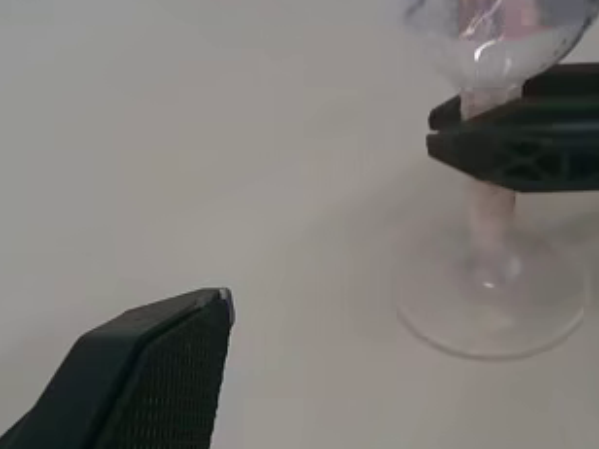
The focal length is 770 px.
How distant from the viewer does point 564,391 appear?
220 mm

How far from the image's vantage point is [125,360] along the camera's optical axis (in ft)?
0.250

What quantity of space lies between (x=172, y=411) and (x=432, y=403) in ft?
0.517

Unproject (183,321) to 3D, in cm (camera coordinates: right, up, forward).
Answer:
(-1.3, -1.1, 8.8)

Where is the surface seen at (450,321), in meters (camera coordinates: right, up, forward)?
(0.050, -0.033, 0.250)

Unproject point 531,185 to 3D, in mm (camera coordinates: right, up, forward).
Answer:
(65, 11, 210)

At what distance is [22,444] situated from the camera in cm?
6.8

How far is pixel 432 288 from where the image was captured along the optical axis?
0.869 ft

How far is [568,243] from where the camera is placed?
273 millimetres

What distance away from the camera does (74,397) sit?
0.238ft

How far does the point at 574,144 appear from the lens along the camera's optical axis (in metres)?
0.196

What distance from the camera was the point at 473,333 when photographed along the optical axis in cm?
24.5

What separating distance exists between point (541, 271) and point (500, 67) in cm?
10.4

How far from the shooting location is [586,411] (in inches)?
8.35
